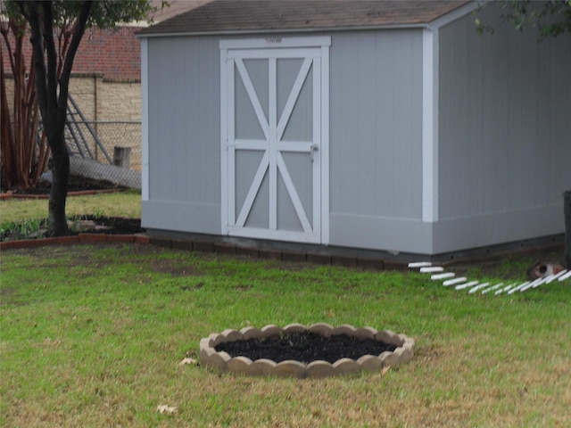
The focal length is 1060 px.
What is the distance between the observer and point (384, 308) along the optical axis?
8.62 meters

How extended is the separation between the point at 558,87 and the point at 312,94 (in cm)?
295

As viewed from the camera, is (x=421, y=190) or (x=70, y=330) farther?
(x=421, y=190)

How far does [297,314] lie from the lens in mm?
8414

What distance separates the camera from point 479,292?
9.41 metres

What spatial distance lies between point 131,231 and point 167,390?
7.62 meters

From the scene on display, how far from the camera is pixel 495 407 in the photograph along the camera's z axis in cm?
584

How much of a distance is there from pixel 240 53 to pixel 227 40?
25 centimetres

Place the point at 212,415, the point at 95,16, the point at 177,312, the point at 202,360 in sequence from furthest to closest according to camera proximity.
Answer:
the point at 95,16, the point at 177,312, the point at 202,360, the point at 212,415

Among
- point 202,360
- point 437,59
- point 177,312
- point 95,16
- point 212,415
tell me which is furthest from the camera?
point 95,16

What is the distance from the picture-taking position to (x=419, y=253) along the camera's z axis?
35.0ft

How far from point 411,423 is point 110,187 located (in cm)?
1512

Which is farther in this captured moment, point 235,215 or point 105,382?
point 235,215

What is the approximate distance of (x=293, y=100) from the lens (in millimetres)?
11406

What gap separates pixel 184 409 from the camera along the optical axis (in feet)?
19.4

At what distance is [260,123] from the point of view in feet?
38.5

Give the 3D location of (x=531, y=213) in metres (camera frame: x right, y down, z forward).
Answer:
(2.75, 0.00, 11.91)

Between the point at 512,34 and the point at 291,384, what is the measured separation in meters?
6.39

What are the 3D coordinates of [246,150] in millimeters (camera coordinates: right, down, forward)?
(-433, -712, 11883)

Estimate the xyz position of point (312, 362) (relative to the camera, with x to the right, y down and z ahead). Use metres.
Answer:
(0.17, 0.91, 6.53)

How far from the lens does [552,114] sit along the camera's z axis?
39.5 feet

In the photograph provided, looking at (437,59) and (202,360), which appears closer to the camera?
(202,360)

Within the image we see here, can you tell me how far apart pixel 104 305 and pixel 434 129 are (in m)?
3.78
